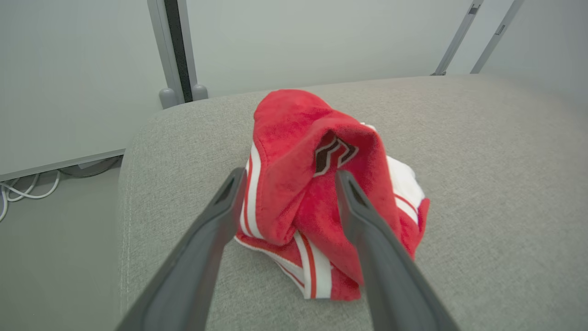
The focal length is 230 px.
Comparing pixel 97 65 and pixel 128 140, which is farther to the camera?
pixel 128 140

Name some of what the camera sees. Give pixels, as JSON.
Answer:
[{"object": "garment", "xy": [294, 138]}]

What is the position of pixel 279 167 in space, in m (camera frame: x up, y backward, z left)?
(-0.002, -0.125, 0.007)

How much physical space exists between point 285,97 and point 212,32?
0.480m

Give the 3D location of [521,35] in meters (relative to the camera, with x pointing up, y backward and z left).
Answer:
(0.452, -0.733, -0.808)

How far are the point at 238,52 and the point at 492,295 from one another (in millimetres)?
656

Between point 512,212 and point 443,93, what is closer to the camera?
point 512,212

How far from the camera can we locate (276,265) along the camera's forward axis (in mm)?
167

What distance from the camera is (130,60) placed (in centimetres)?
49.2

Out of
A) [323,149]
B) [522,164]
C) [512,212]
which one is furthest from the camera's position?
[522,164]

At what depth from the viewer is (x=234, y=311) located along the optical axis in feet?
0.484

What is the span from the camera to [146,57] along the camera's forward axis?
50.2cm

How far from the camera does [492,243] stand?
19.7 centimetres

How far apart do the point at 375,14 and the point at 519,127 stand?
1.767 feet

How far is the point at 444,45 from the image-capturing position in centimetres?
93.9

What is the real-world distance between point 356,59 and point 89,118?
2.642 ft

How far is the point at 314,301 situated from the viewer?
15.2 centimetres

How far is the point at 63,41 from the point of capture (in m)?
0.414
